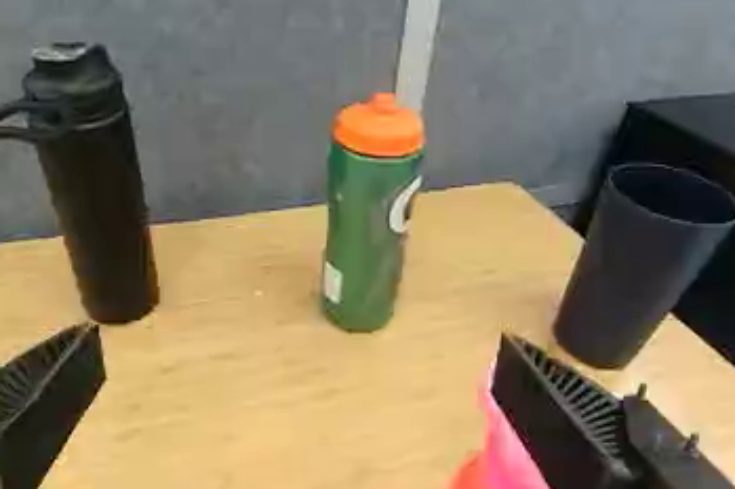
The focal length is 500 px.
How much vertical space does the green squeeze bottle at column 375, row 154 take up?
I'd say 21.0 cm.

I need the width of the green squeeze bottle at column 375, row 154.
I'd put it at 6.7 cm.

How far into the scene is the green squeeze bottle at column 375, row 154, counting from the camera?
Its depth is about 37.3 cm.

